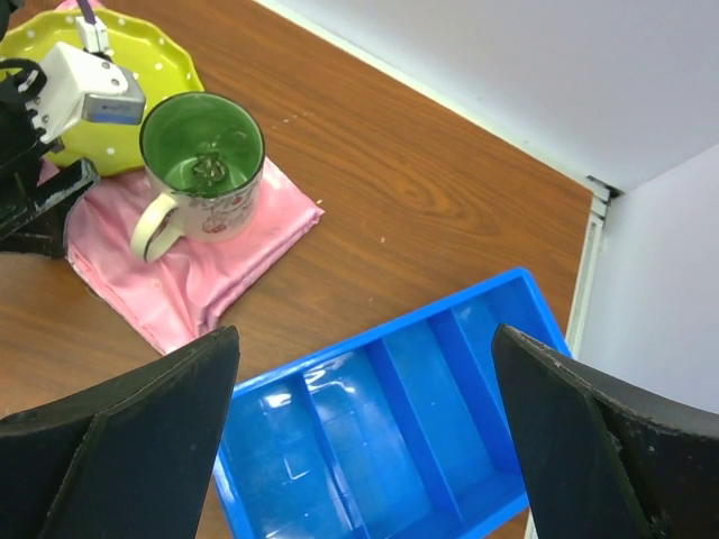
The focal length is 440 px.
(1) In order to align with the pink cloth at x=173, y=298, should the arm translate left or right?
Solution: Left.
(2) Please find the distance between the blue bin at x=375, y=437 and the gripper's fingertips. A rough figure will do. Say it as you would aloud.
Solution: Three hundred thirty-two millimetres.
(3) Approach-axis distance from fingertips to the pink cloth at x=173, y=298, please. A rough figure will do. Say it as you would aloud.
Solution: One hundred seventy-four millimetres.
